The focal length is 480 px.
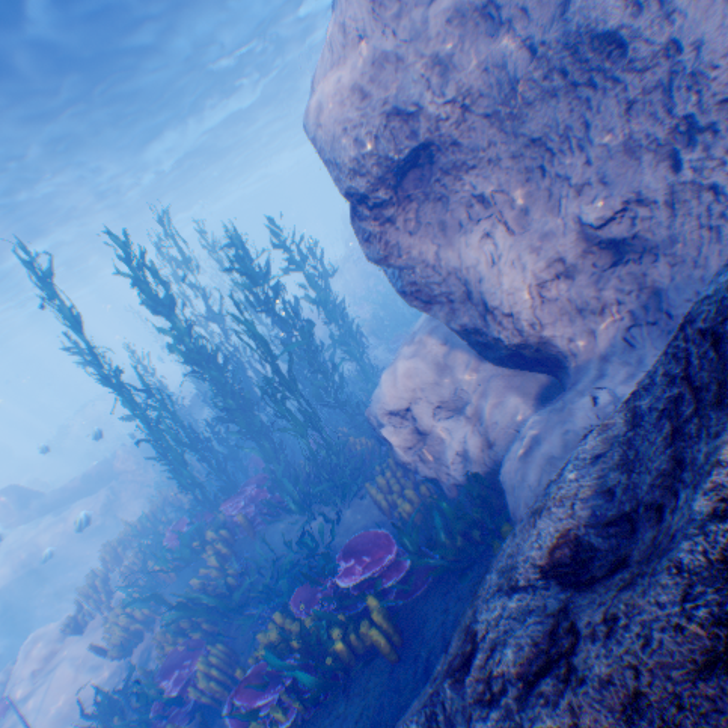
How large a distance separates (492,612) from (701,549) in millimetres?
1781

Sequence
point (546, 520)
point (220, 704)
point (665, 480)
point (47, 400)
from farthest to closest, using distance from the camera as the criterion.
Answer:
point (47, 400) > point (220, 704) > point (546, 520) > point (665, 480)

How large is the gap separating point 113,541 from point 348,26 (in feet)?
48.4

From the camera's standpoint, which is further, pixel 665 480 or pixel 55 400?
pixel 55 400

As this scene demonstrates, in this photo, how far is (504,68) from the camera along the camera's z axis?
635 centimetres

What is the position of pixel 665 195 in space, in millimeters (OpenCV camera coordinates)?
(3141, -1744, 5579)

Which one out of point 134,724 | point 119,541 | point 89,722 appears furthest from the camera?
point 119,541

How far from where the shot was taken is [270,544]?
955 centimetres

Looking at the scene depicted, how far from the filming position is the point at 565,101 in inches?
238

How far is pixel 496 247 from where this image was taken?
22.2ft

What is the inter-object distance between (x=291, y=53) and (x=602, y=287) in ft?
77.2

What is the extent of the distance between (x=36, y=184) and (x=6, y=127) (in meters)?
5.50

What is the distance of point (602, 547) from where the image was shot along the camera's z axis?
11.0ft

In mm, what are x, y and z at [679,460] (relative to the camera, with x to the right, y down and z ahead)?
(1838, 586, 2989)

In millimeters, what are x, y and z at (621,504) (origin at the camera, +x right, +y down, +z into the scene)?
(1766, 989, 3451)

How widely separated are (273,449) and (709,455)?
983 centimetres

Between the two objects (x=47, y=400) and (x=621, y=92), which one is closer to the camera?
(x=621, y=92)

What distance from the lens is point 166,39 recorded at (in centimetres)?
1540

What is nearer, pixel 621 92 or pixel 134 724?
pixel 621 92

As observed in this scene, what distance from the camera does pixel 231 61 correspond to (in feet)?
66.2

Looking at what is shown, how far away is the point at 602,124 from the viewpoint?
19.3 ft

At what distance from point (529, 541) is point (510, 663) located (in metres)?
0.98

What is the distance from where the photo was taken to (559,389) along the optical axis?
6861 millimetres
